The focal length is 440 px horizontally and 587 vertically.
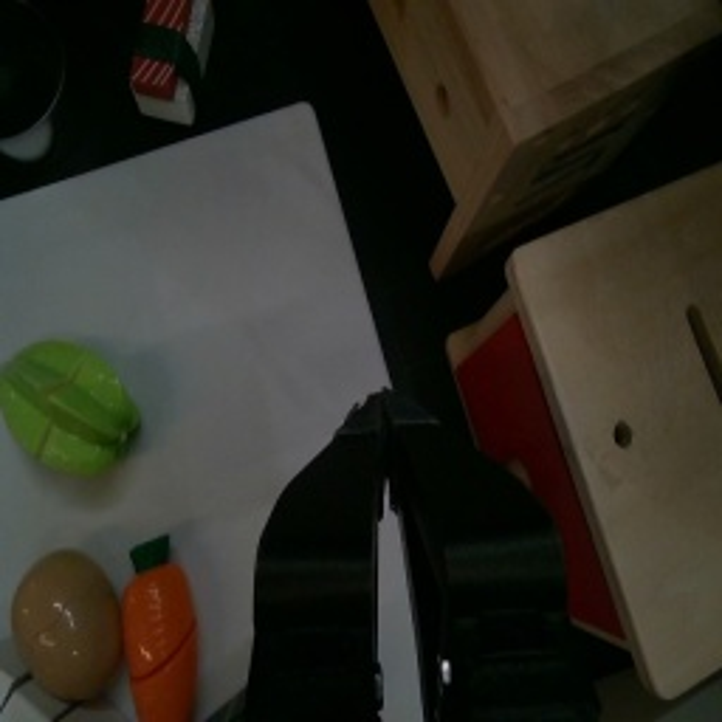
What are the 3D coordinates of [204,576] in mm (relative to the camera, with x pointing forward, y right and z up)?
(253, -91, -94)

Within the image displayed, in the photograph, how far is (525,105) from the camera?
0.188 meters

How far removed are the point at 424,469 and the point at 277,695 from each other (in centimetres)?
4.3

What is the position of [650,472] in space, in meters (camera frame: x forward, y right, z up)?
(0.183, 0.119, -0.035)

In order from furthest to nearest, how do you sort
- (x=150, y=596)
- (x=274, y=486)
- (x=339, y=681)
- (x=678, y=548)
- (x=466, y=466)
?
(x=274, y=486) > (x=150, y=596) > (x=678, y=548) > (x=466, y=466) > (x=339, y=681)

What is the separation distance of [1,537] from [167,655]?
0.370 ft

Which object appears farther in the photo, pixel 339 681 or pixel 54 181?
pixel 54 181

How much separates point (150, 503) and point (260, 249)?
0.450 ft

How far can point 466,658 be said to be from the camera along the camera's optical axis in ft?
0.223

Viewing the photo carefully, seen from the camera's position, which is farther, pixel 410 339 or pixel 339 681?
pixel 410 339

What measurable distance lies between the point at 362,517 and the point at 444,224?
0.860 feet

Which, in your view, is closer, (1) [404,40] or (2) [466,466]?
(2) [466,466]

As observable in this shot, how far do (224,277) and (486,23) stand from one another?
0.621 feet

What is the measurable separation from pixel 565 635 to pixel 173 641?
217 mm

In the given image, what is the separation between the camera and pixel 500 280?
0.313 metres

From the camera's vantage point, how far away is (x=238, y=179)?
30.7 centimetres

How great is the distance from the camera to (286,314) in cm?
29.1

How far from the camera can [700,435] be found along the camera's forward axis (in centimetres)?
18.8

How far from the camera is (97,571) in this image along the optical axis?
233 mm

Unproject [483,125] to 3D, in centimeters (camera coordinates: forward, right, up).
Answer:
(20.0, 5.5, 7.9)

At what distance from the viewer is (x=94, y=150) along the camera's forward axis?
300mm

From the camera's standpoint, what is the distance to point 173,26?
283 mm

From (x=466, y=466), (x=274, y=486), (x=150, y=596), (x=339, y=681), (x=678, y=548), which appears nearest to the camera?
(x=339, y=681)
